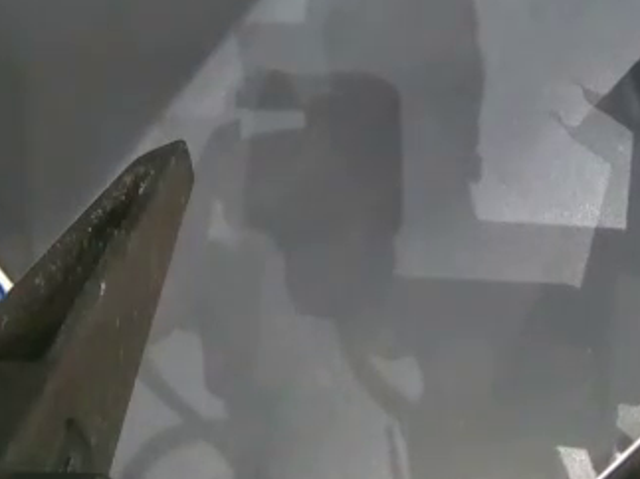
[request] Pixel (x=363, y=157): more than 200 mm from the lens or not? (Y/N)
[reply] N
[request] Say whether pixel (x=484, y=341) is located less than 60 mm from the camera that shot this. (Y/N)
[reply] N
[request] Work out how far pixel (x=591, y=200) is from the camera's viewpoint. Tell me briefly.
[reply] 143 mm from the camera.
[request] Hey, which is nearer the camera, pixel (x=609, y=452) or pixel (x=331, y=224)? Tell me briefly.
[reply] It looks like pixel (x=609, y=452) is nearer.
[request] I want to know how far pixel (x=524, y=262) is from the camera. Tell me briefly.
[reply] Pixel (x=524, y=262) sits about 149 mm away.
[request] Pixel (x=363, y=157) from pixel (x=591, y=200), distance? Tell me briefly.
[reply] They're about 56 mm apart.
